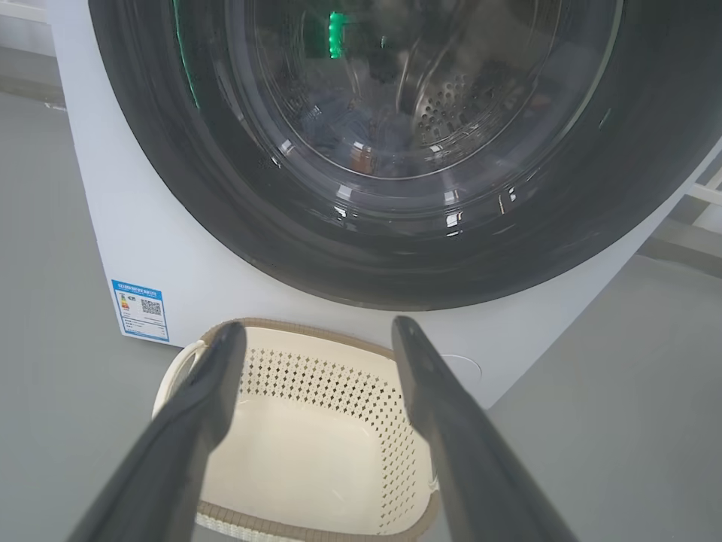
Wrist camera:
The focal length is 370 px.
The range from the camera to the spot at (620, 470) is 58.1 cm.
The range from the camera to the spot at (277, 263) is 35.8 cm.
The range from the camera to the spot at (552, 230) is 32.9 cm.
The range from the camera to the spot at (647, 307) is 100.1 cm.
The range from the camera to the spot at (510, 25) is 27.4 cm.
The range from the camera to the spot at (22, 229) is 61.5 cm.
